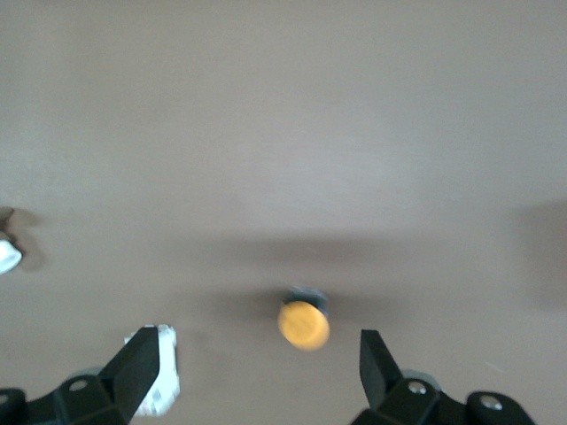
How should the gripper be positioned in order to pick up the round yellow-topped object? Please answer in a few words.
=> Centre the open jaws around its sides.
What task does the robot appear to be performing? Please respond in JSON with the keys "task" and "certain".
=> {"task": "possibly approaching a small object on a plain surface to pick it up", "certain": false}
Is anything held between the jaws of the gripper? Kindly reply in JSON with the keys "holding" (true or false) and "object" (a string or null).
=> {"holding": false, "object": null}
Can you tell how far point (236, 357) is from the camera? Answer in centimetres. Roughly is fine. Answer in a sentence.
=> Its depth is about 39 centimeters.
Which is further off, the spot near (302, 324) or point (267, 35)? Tell me briefly.
=> Point (267, 35), by depth.
